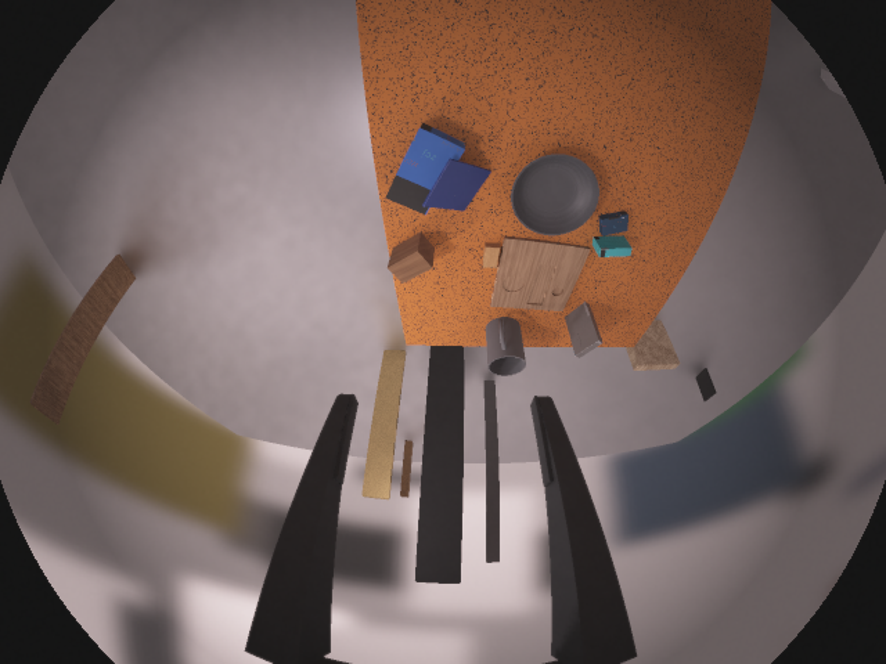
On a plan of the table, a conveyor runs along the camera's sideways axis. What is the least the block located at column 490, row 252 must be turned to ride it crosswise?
1°.
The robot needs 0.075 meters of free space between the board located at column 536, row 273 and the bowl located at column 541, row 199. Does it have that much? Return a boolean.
False
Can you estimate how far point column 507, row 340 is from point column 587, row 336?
0.170 meters.
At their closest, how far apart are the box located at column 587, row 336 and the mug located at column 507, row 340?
0.106 meters.
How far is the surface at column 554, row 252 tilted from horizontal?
1°.
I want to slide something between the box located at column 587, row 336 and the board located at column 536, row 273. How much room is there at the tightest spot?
0.026 meters.
